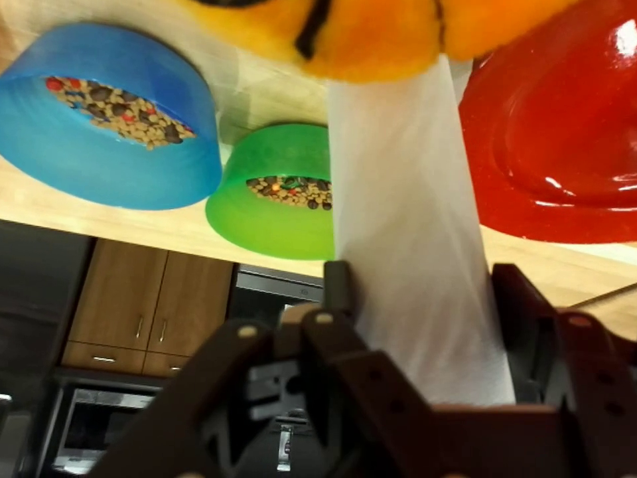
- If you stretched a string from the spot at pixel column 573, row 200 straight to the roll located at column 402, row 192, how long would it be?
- 235mm
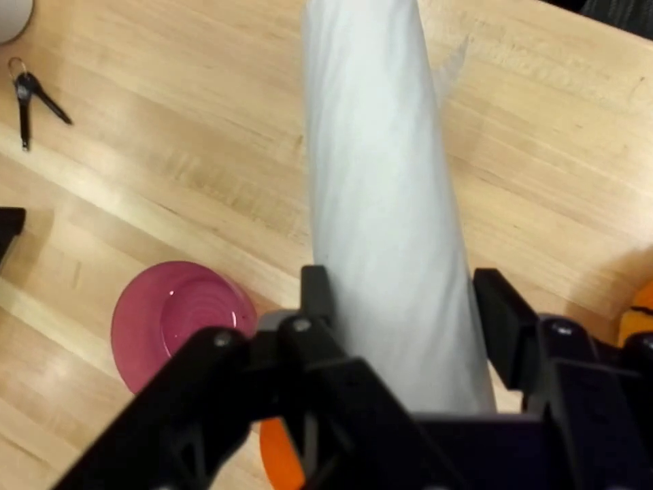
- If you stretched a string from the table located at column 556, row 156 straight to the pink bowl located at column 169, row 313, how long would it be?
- 325mm
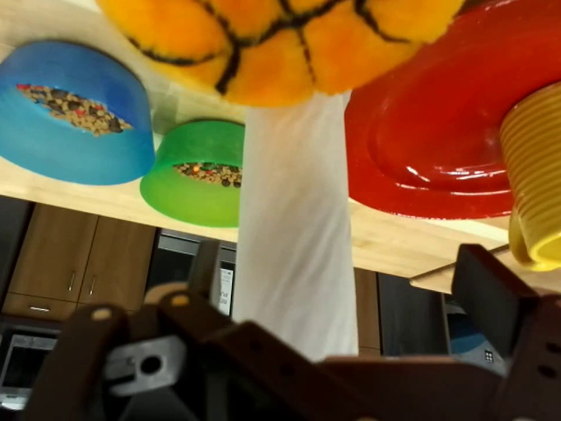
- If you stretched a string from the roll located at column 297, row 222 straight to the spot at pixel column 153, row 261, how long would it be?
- 2388mm
